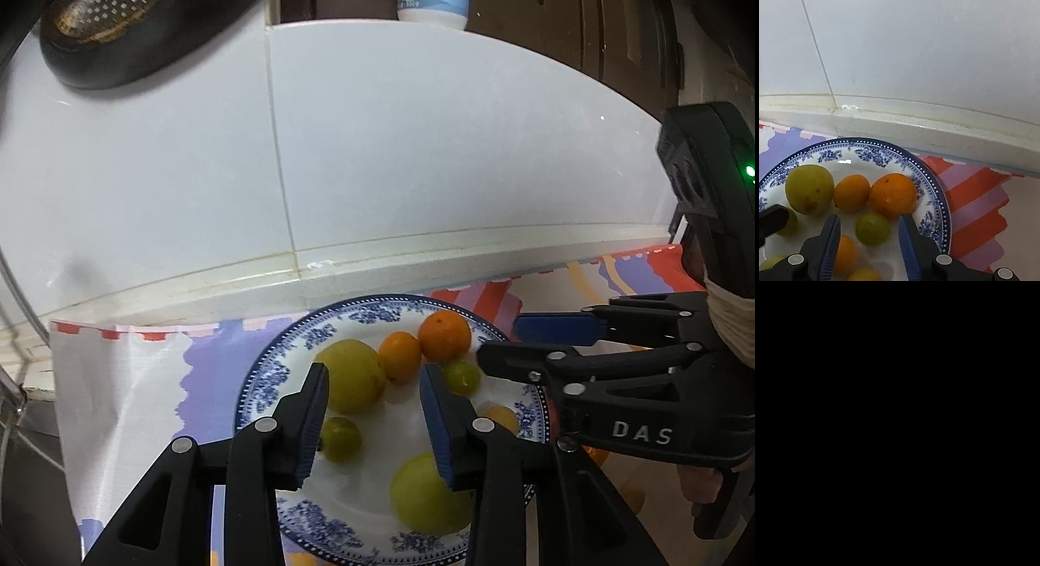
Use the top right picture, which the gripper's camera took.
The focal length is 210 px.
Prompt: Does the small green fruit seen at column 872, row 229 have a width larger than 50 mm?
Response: No.

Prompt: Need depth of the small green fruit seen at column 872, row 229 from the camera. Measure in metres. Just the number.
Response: 0.161

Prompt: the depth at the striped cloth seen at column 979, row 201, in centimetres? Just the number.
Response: 18.1

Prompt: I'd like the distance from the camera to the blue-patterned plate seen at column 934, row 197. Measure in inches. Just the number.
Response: 7.2

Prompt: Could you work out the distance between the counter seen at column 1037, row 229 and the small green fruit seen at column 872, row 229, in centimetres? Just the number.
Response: 15.7

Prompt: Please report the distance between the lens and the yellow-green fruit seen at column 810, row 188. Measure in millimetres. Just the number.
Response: 179

